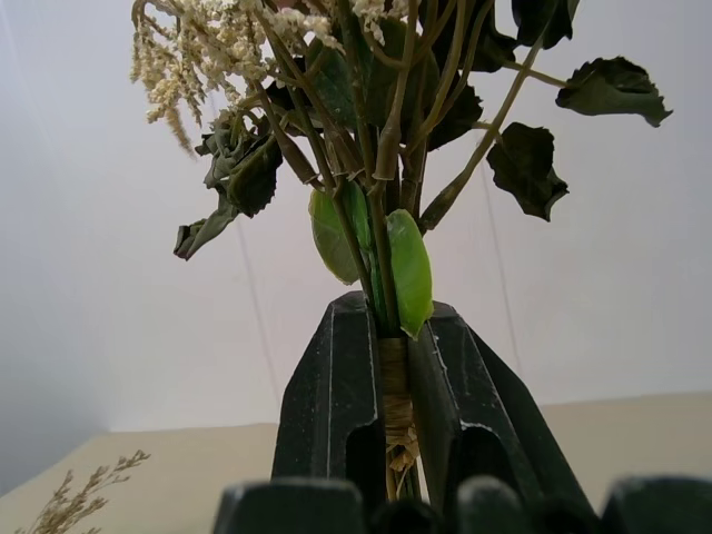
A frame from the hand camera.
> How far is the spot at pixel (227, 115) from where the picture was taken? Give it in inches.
approx. 4.2 in
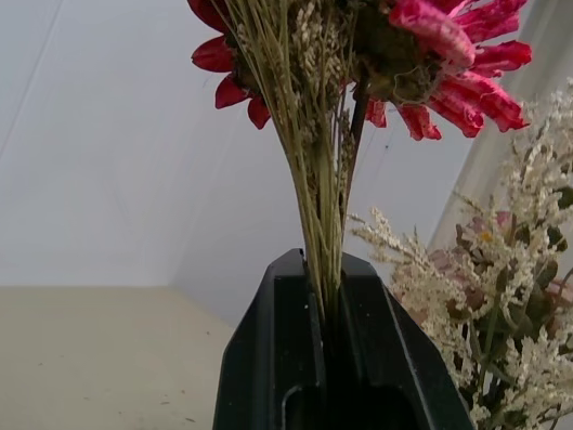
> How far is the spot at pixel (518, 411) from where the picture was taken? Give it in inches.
approx. 7.6 in
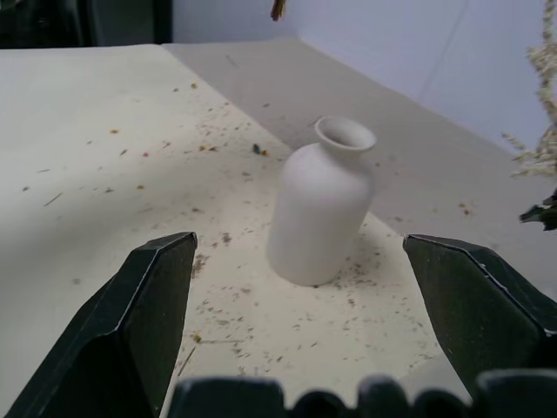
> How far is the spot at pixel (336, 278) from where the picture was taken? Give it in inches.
approx. 12.4 in
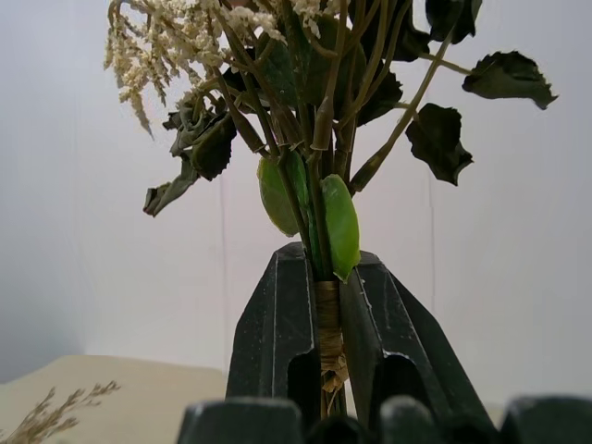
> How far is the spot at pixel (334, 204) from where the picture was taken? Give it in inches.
approx. 3.4 in
